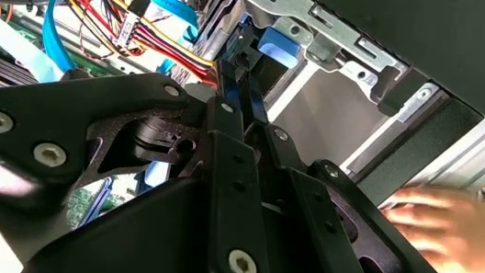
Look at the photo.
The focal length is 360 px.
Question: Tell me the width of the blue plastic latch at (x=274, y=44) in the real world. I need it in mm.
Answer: Approx. 10 millimeters

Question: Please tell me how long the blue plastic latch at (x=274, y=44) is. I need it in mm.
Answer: Approx. 17 millimeters

